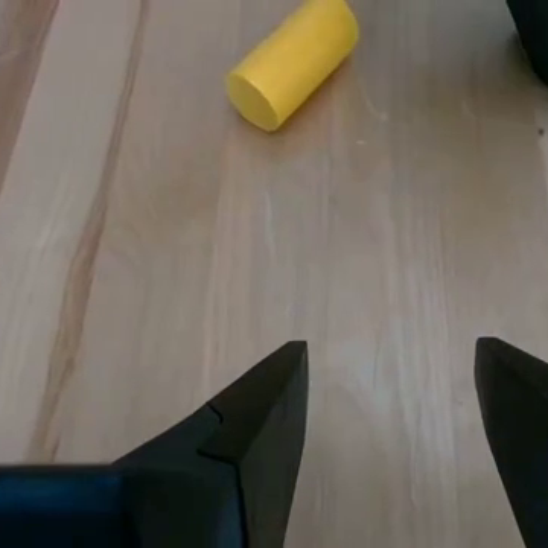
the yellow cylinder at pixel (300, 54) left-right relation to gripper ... left
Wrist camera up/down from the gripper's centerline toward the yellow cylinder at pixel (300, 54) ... up
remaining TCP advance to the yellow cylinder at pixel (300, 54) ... 13cm
